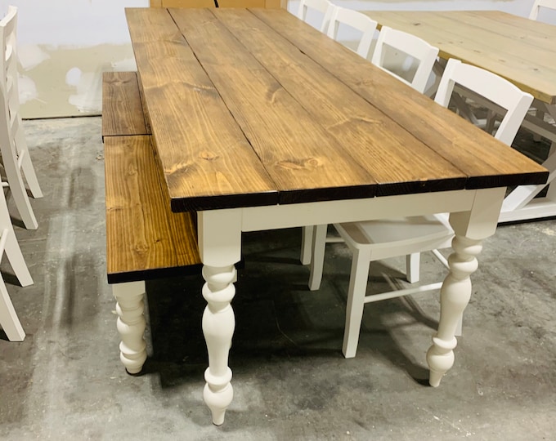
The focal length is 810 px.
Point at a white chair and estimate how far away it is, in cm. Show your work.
Position in the image: (417, 226)
Edges: (343, 354), (503, 79)
Apparent size = √((503 - 343)² + (354 - 79)²) = 318 px
Real size ≈ 102.0 cm
Depth = focal length · real size / apparent size = 810 · 102.0 / 318 = 259.8 cm
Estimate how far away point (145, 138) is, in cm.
309.2
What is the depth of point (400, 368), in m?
2.739
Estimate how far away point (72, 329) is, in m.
2.828
